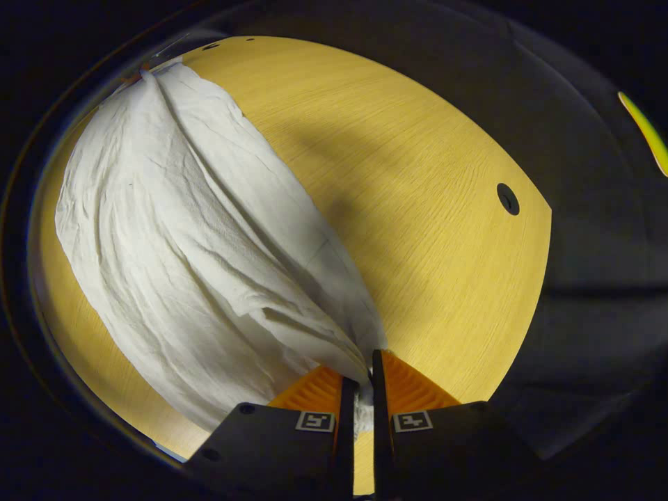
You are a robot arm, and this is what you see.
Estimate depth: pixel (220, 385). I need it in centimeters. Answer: 11.3
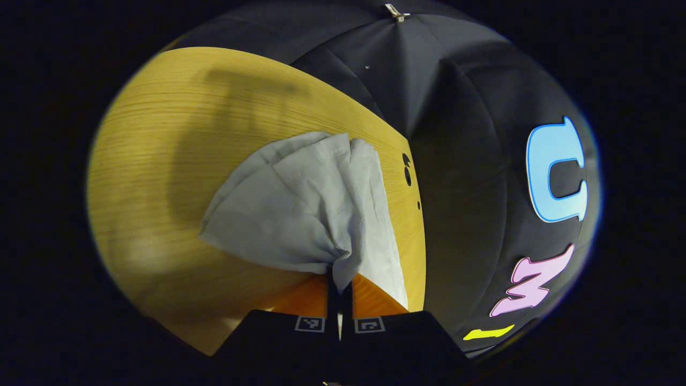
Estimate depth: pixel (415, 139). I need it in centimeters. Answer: 54.5
